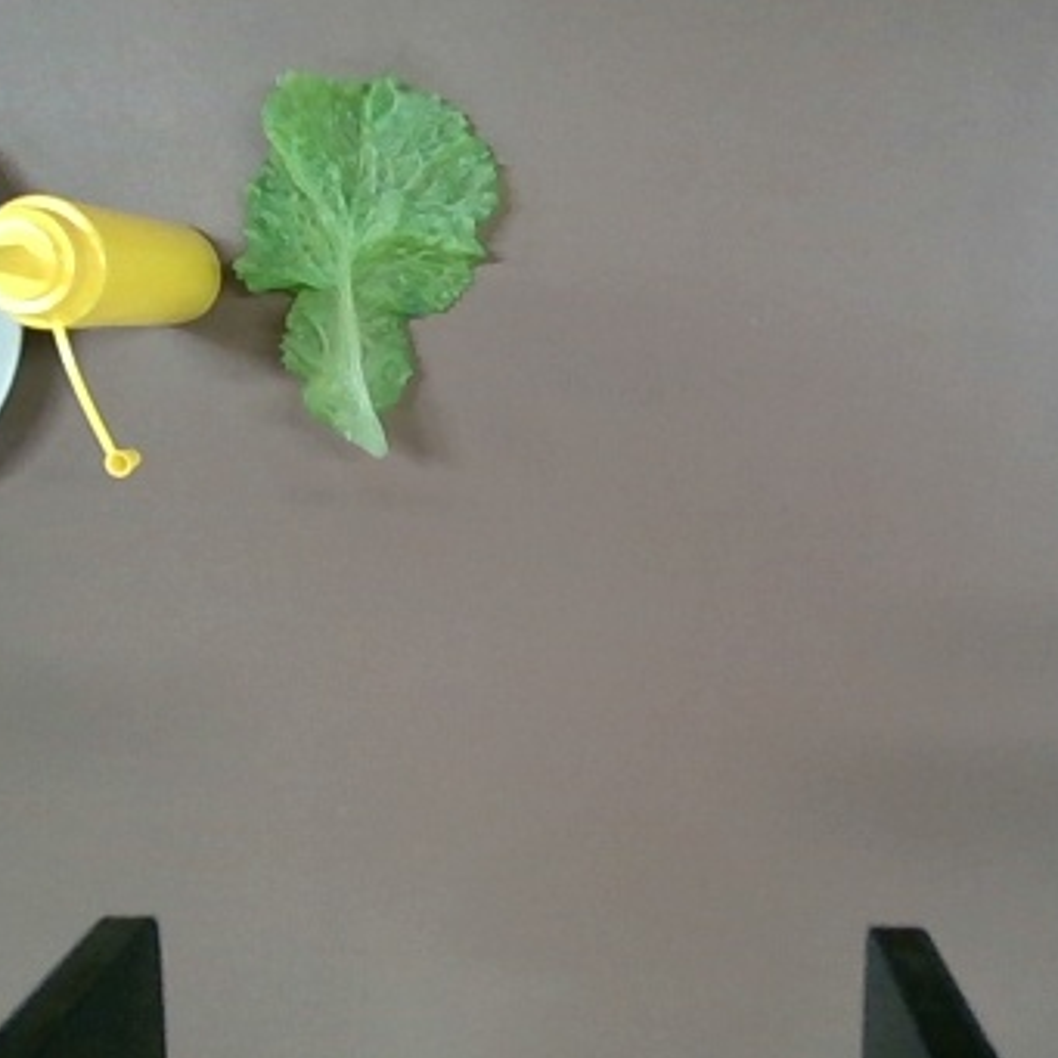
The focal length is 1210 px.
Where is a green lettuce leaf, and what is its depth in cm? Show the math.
Pixel: (380, 184)
Endpoints: (286, 358), (419, 92)
Size in pixels = √((419 − 286)² + (358 − 92)²) = 297 px
Physical size ≈ 13.7 cm
Distance from the camera = focal length × physical size ÷ size in pixels = 1210 × 13.7 ÷ 297 = 55.8 cm
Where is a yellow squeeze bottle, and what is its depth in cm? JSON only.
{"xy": [60, 265], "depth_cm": 42.4}
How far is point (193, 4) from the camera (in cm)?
54.9
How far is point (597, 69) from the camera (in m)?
0.549
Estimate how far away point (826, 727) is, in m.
0.602
